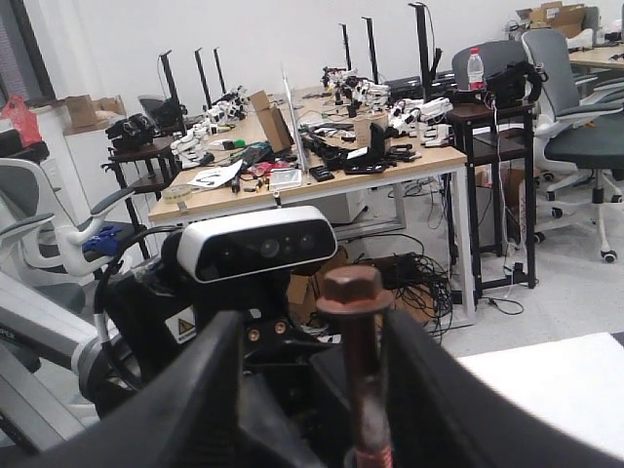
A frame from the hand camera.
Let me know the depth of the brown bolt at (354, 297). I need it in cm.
12 cm
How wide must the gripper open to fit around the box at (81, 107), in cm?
21 cm
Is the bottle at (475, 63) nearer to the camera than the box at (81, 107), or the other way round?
The bottle
